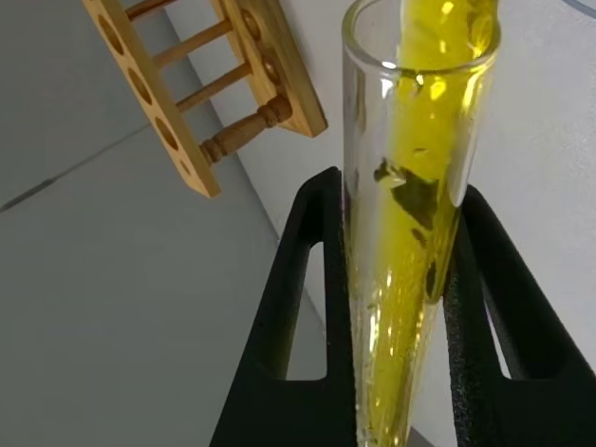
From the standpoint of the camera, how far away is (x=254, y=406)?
0.08 m

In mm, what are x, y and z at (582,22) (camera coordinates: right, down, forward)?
(86, -61, 178)

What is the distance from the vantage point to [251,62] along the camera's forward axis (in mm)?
384

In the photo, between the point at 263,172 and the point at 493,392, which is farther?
the point at 263,172

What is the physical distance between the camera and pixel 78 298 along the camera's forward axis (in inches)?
22.80

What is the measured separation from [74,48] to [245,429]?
19.44 inches

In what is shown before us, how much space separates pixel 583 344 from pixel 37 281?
0.46 m

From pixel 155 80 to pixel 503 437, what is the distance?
0.933 feet

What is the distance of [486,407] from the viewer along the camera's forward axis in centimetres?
7.6

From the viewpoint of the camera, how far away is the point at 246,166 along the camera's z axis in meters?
0.60

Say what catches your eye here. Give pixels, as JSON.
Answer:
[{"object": "yellow tube", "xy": [417, 189]}]

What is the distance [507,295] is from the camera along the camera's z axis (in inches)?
3.83

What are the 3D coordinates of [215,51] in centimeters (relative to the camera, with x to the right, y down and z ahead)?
(-6.2, -13.2, 47.4)

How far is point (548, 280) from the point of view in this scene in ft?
0.89

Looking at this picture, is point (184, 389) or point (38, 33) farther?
point (184, 389)

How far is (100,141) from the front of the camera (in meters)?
0.54

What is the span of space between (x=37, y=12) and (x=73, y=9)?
1.06 inches

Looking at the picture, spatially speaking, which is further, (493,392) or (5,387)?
(5,387)
